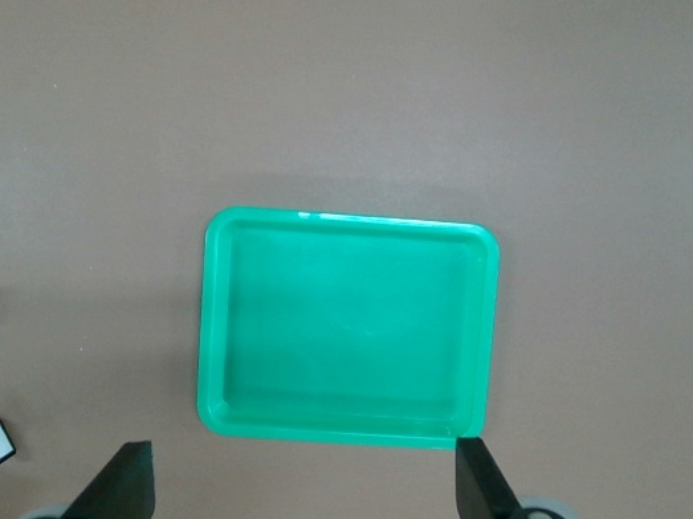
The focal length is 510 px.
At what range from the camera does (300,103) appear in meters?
0.59

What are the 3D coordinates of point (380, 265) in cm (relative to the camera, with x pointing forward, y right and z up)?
(60.5, 4.0, -0.7)

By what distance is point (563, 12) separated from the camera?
59.2 cm

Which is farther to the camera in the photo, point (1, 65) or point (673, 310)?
point (673, 310)

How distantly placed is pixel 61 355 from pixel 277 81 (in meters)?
0.41

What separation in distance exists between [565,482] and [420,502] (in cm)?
17.9

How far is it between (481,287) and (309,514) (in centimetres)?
34.4

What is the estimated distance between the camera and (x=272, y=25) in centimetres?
58.3

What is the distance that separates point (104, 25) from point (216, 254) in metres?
0.29

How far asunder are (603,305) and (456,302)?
0.18 m

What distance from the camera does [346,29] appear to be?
0.59m

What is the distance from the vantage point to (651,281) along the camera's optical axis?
615 millimetres

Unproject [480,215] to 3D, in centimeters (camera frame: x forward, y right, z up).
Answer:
(60.4, 15.7, 5.2)

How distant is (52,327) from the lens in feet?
1.96

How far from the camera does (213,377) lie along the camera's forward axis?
0.59m

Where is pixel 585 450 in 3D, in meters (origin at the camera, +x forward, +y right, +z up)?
(0.626, 0.291, -0.234)

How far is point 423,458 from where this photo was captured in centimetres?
62.0

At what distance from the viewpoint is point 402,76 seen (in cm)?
59.1

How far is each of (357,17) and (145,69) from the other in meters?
0.25

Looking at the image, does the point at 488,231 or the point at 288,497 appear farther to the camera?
the point at 288,497
